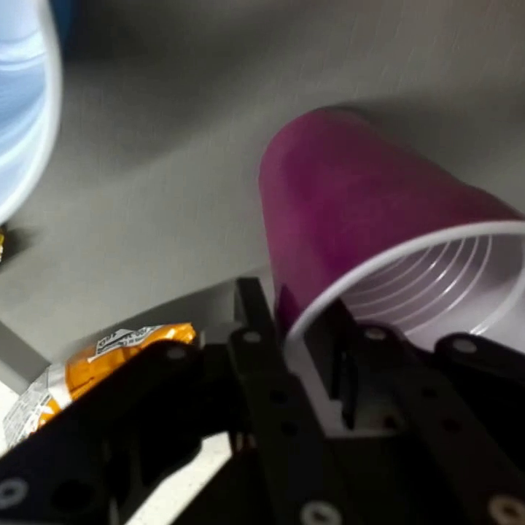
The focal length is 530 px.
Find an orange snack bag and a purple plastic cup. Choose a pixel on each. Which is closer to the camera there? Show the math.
Orange snack bag: at (68, 380), depth ≈ 24.6 cm
Purple plastic cup: at (391, 239), depth ≈ 12.1 cm
Depths: 12.1 < 24.6
Closer: purple plastic cup
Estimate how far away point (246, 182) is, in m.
0.239
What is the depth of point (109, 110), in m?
0.222
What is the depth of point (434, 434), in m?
0.089
